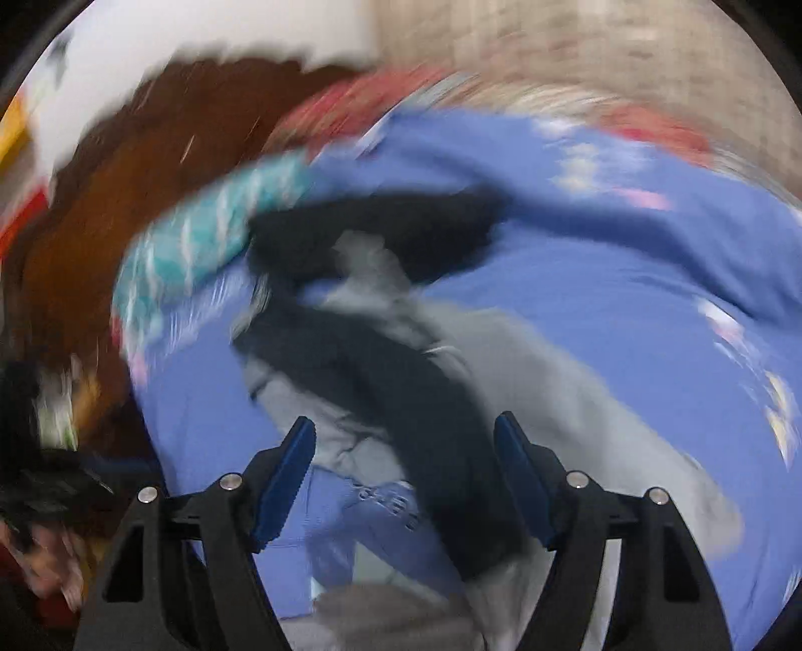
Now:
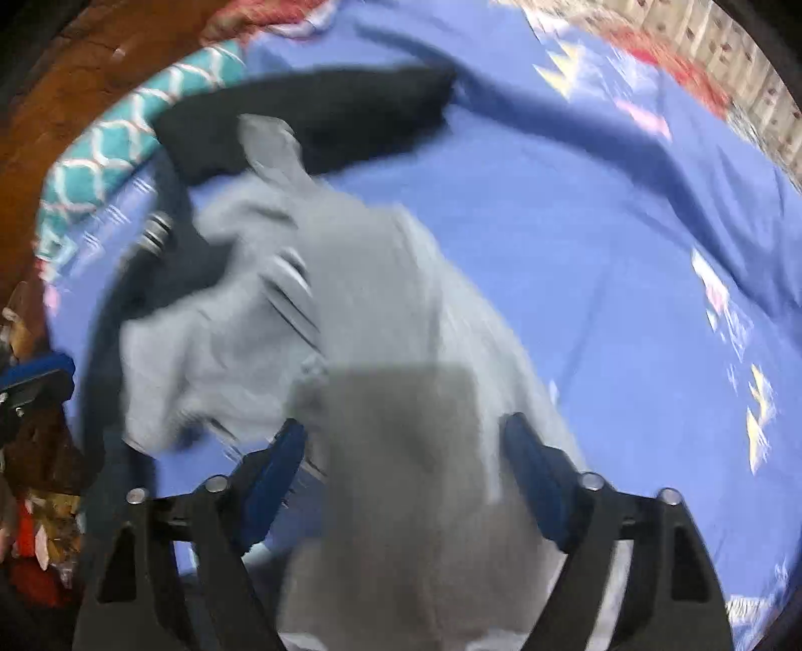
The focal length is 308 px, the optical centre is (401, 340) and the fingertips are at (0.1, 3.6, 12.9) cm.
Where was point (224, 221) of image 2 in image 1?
[338, 315]
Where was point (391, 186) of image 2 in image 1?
[468, 293]
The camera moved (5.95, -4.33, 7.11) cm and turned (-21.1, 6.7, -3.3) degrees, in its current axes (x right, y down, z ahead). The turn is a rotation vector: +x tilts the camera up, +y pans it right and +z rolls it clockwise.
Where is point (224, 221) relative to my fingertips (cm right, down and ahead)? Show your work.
In image 1: (338, 315)
Lens distortion: too large to triangulate
Estimated depth ≈ 24.7 cm
Right of the camera ≈ -17.2 cm
Down from the camera ≈ -11.6 cm
Offset = (right, down, depth) - fingertips = (-17.2, -11.6, 24.7) - (0.1, 3.6, 12.9) = (-17.3, -15.2, 11.8) cm
Between the fingers? no
